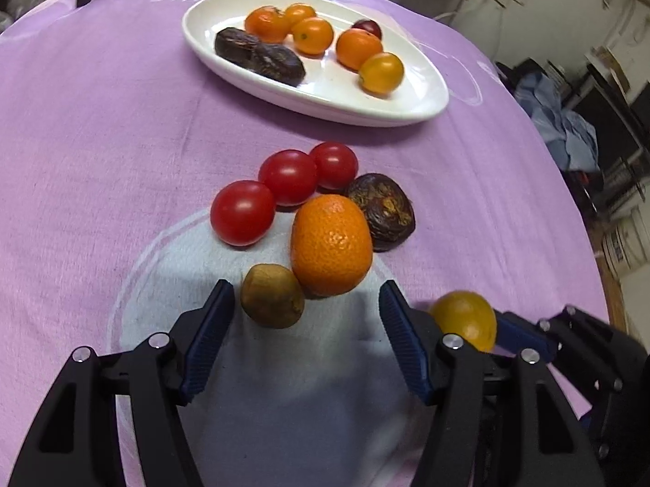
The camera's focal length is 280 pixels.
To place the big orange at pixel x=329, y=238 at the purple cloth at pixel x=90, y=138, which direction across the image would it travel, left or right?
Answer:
left
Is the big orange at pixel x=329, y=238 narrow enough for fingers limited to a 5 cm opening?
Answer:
yes
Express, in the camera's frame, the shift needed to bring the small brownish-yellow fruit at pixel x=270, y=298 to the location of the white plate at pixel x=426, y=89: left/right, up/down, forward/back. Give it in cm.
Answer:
right by 13.3 cm, up by 15.8 cm, forward by 13.8 cm
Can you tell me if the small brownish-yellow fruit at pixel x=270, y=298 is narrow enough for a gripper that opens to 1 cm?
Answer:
no
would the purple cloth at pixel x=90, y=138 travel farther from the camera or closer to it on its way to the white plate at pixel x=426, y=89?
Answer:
farther
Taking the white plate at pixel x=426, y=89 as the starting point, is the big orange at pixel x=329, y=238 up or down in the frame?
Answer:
down
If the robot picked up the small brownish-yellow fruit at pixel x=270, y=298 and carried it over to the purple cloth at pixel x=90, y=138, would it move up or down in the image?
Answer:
up
